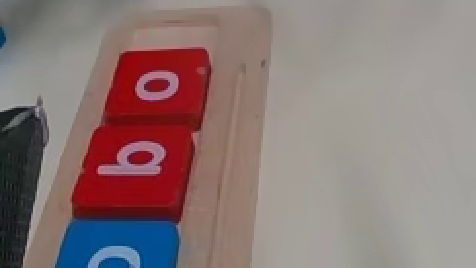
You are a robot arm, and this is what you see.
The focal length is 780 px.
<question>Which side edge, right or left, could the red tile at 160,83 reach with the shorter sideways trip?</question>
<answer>Left.</answer>
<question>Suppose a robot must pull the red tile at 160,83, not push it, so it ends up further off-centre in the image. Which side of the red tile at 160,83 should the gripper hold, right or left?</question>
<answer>Left.</answer>
